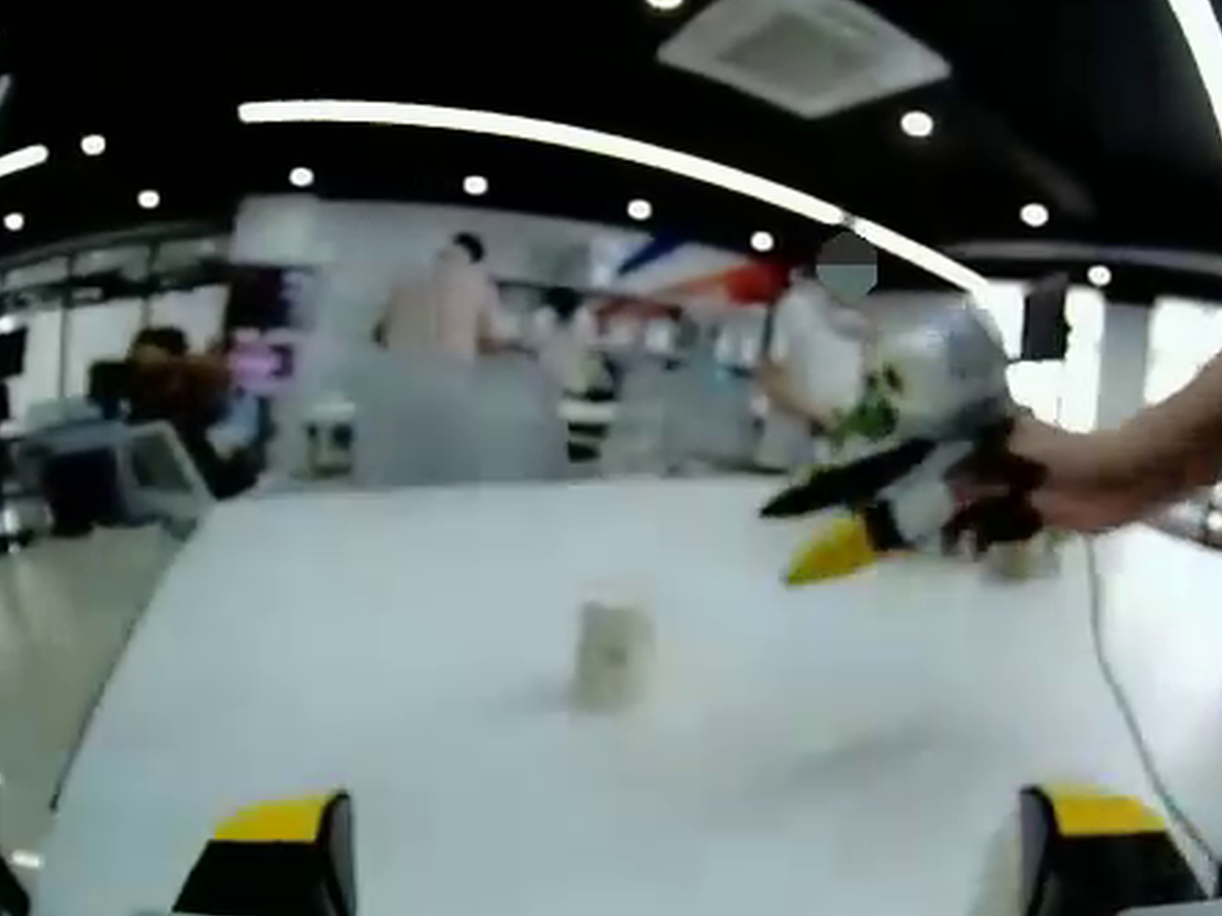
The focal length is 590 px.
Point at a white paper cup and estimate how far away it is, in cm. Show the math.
Pixel: (613, 652)
Endpoints: (578, 653), (644, 661)
Size in the image = sqrt((644 - 578)**2 + (661 - 653)**2) = 66 px
Actual size ~ 4.6 cm
Depth = focal length * actual size / size in the image = 590 * 4.6 / 66 = 41.1 cm
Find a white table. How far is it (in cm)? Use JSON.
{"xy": [420, 782], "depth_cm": 30.2}
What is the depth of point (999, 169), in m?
2.963
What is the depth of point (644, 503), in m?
1.079
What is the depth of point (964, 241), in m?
4.365
